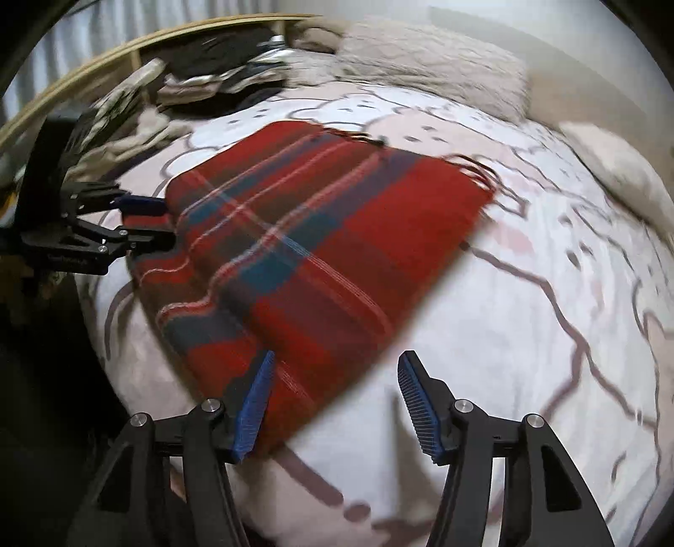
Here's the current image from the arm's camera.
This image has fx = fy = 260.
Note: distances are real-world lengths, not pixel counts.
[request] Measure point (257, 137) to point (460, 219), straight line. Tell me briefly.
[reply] That's roughly 22.2 centimetres.
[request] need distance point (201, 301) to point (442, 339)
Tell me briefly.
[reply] That's roughly 14.9 centimetres.
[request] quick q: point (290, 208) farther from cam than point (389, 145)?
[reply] no
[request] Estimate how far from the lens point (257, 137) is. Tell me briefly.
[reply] Estimated at 23.8 centimetres.
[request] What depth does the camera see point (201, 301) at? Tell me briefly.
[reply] That's 13.3 centimetres.
